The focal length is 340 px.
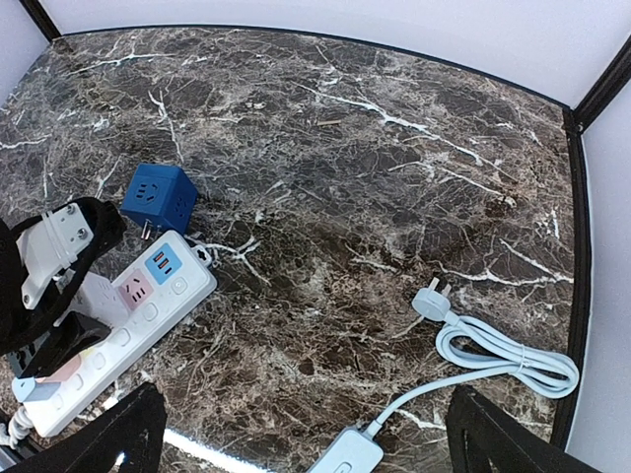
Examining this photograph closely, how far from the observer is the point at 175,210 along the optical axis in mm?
339

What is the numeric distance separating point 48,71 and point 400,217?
0.771 metres

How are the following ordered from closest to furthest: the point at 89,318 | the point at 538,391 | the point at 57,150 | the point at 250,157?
the point at 89,318 < the point at 538,391 < the point at 250,157 < the point at 57,150

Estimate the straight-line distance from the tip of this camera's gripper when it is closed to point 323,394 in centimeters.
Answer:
23.5

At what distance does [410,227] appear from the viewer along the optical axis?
360mm

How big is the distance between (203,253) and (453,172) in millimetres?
308

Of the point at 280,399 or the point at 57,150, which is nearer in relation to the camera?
the point at 280,399

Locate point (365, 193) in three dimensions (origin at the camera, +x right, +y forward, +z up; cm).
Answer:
(6.6, 37.7, 4.9)

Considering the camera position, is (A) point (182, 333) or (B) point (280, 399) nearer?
(B) point (280, 399)

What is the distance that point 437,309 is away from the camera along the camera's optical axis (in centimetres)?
29.5

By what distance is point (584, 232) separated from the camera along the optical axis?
1.164ft

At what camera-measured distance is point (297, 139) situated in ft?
1.337

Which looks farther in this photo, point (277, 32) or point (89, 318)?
point (277, 32)

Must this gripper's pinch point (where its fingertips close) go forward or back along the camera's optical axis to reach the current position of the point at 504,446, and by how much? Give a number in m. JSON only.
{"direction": "back", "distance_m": 0.033}

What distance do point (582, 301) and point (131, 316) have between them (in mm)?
529

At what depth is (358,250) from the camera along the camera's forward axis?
1.162ft

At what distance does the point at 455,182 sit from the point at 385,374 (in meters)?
0.234

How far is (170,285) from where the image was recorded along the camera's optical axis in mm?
320

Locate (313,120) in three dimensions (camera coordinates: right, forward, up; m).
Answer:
(0.008, 0.417, 0.149)

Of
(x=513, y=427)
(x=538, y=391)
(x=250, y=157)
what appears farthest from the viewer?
(x=250, y=157)

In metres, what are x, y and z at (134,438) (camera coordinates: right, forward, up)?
(-0.048, 0.074, -0.056)

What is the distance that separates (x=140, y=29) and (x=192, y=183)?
17.70 inches

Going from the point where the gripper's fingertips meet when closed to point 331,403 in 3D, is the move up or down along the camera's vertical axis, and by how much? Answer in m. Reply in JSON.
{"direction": "down", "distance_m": 0.110}

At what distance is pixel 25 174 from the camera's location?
1.411 ft

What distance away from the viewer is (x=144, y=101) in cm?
45.5

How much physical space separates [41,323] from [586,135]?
2.464 feet

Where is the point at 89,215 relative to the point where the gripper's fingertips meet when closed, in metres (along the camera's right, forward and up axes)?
(-0.152, 0.109, 0.067)
